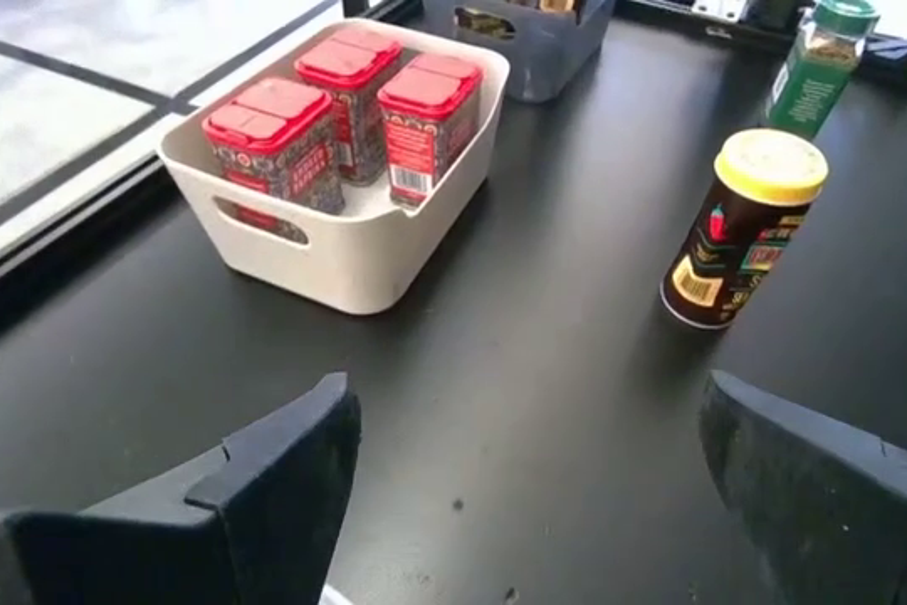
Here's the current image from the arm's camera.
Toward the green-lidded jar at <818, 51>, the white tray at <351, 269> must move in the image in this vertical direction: up.
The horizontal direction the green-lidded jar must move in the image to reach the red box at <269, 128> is left.
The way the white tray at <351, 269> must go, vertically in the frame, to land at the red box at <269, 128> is up.
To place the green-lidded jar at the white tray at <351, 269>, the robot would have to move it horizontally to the left in the image.
